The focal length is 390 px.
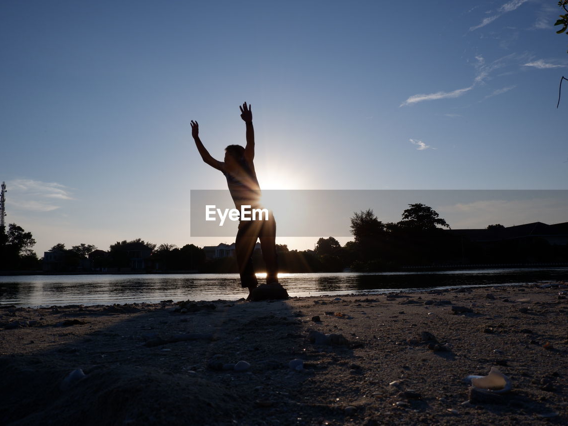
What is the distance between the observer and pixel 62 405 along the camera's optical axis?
6.30 feet

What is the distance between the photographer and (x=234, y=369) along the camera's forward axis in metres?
2.54

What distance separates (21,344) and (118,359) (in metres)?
1.38

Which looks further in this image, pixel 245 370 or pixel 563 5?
pixel 563 5

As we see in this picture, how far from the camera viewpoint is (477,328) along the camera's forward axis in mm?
3657

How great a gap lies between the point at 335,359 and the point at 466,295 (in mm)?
5773

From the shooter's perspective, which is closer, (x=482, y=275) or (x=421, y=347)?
(x=421, y=347)

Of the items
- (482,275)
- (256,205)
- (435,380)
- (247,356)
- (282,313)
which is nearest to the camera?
(435,380)

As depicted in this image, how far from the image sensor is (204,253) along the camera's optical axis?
206 feet

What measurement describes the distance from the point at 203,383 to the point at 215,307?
13.4 feet

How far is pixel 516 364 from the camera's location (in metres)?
2.55

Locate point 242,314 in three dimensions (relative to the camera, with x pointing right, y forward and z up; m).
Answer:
(-0.55, 5.06, -1.33)

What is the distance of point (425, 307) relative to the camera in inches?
216

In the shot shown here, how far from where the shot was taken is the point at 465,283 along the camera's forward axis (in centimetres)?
1525

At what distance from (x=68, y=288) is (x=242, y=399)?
17758 mm

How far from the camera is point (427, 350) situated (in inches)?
115

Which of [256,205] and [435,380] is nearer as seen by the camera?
[435,380]

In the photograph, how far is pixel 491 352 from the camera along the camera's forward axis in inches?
112

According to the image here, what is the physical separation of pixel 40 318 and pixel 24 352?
314cm

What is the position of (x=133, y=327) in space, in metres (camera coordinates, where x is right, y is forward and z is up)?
(-1.73, 4.47, -1.32)

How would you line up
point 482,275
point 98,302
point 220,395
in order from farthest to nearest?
point 482,275 → point 98,302 → point 220,395

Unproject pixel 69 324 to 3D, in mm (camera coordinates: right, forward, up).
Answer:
(-2720, 4919, -1416)

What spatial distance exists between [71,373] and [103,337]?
1703 mm
